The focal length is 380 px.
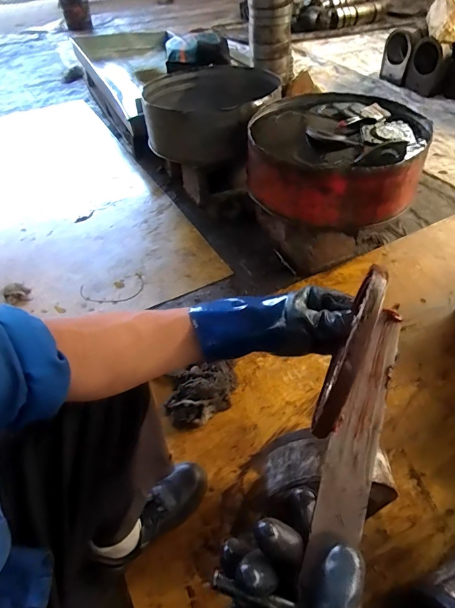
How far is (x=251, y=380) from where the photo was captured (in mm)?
1003

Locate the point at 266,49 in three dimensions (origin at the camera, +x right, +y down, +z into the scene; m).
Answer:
(0.169, -1.110, 1.654)

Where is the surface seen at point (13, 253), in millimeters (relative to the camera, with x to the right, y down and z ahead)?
(-739, -175, 1310)

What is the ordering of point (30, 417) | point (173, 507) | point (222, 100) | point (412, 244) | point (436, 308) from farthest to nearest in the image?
point (222, 100) → point (412, 244) → point (436, 308) → point (173, 507) → point (30, 417)

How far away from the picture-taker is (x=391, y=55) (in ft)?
7.20

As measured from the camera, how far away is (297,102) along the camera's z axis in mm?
1283

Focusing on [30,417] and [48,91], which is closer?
[30,417]

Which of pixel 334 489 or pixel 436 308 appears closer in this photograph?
pixel 334 489

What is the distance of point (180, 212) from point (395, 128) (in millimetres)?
774

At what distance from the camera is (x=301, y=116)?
1243 millimetres

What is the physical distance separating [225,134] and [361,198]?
54.1cm

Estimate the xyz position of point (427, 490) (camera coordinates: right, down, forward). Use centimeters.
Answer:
(42.5, 39.5, 80.5)

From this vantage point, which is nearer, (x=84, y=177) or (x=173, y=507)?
(x=173, y=507)

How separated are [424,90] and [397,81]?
179mm

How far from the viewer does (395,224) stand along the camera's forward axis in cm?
139.3

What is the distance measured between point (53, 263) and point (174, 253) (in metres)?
0.41

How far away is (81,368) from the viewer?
40.1 centimetres

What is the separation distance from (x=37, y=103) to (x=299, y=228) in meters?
1.67

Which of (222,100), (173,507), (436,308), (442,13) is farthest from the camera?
(442,13)

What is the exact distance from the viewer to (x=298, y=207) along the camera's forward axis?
1082 millimetres

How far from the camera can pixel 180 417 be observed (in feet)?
2.88

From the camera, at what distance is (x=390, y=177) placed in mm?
998

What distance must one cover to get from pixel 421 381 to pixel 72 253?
1.16 metres
